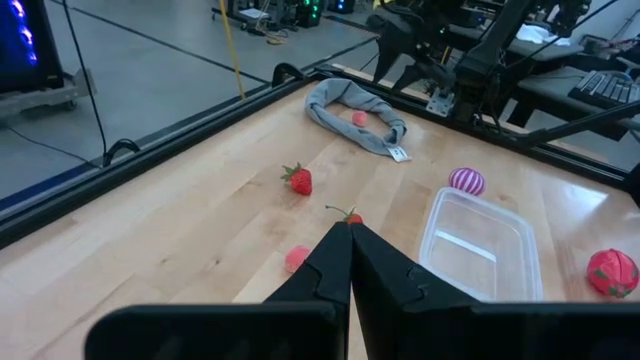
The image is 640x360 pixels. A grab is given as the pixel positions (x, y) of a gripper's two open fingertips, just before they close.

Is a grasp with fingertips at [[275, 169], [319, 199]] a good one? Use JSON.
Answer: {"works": true}

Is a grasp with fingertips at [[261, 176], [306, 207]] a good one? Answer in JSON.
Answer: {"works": false, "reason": "misses"}

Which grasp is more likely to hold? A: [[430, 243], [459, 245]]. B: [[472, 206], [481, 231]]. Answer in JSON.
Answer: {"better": "B", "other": "too_narrow"}

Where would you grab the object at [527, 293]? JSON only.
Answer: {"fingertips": [[416, 217], [439, 229]]}

